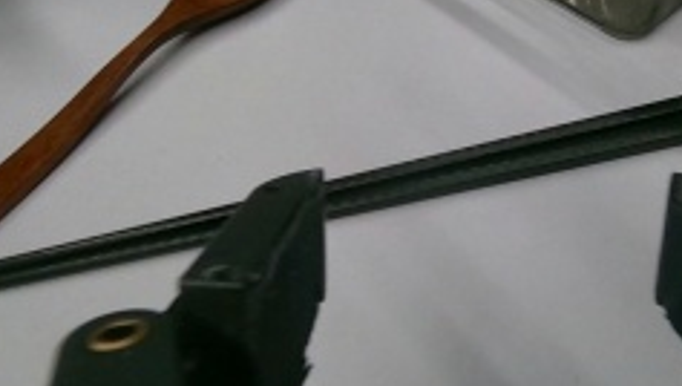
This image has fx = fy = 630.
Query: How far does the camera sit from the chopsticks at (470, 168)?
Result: Approximately 18.6 cm.
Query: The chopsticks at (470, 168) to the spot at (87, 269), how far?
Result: Approximately 12.1 cm.
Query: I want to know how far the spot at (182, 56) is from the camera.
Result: Approximately 25.4 cm.
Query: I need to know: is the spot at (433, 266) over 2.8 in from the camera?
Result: Yes.
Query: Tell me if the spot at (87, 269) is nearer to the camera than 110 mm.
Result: No.
